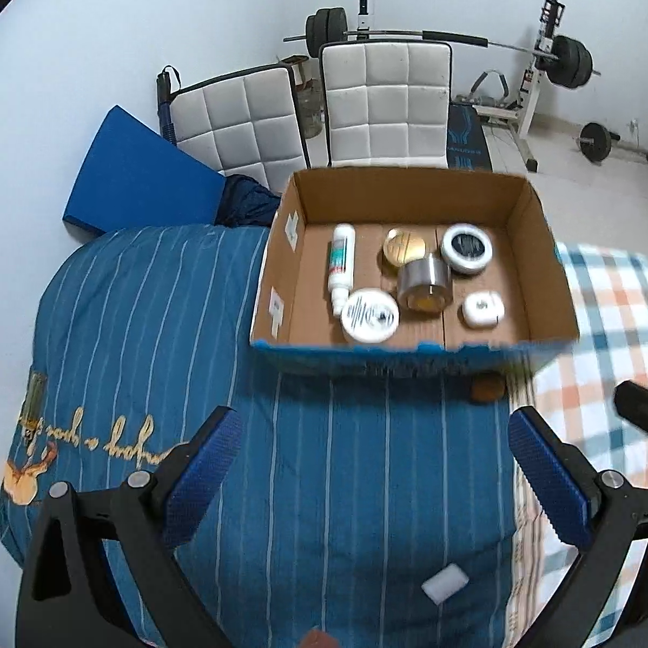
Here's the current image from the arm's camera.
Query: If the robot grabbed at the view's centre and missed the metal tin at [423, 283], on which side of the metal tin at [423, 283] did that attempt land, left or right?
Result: left
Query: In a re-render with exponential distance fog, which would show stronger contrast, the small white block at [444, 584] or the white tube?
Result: the small white block
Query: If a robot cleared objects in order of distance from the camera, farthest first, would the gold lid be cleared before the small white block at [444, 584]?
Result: yes
